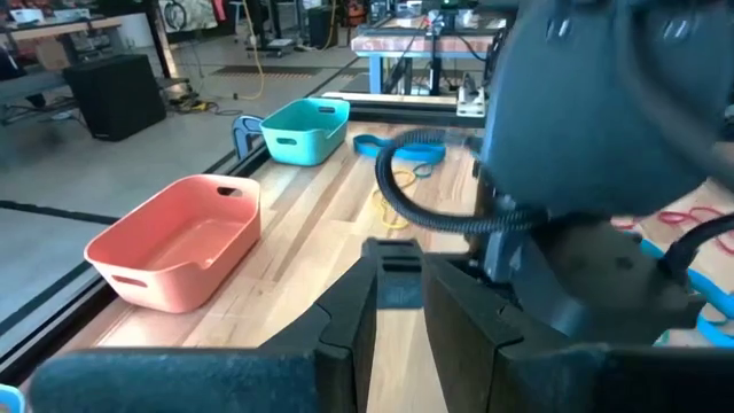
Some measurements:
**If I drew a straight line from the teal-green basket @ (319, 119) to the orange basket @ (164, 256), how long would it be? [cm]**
roughly 36.7cm

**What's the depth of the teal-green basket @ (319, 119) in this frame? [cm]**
roughly 65.8cm

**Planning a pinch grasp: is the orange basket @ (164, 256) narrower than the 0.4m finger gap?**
yes

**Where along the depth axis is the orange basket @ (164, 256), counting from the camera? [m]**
roughly 0.382m

